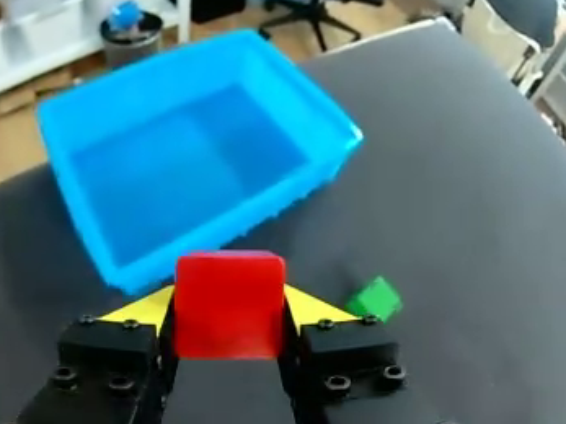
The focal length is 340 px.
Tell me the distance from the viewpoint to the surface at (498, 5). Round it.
127 centimeters
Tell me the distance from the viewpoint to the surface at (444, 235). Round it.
35 centimeters
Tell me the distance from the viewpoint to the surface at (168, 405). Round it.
22 centimeters
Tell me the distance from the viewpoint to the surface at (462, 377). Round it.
28 centimeters
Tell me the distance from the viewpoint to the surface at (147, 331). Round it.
8 centimeters
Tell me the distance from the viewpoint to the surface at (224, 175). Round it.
32 centimeters
